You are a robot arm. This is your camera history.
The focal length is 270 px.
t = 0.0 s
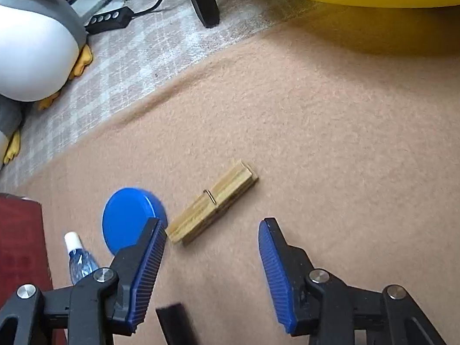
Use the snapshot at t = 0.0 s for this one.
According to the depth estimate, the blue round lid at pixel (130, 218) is 16 centimeters from the camera.
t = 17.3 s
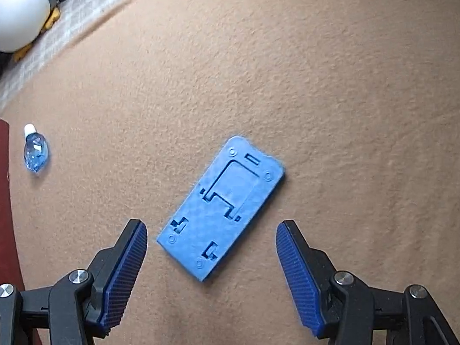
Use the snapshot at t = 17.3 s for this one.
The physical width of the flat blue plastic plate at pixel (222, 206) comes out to 4 centimeters.
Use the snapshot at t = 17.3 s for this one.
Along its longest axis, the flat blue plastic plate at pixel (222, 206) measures 8 centimeters.
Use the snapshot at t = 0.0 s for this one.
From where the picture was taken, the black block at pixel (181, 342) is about 13 centimeters away.
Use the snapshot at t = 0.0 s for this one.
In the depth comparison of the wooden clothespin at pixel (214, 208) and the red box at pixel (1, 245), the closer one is the wooden clothespin.
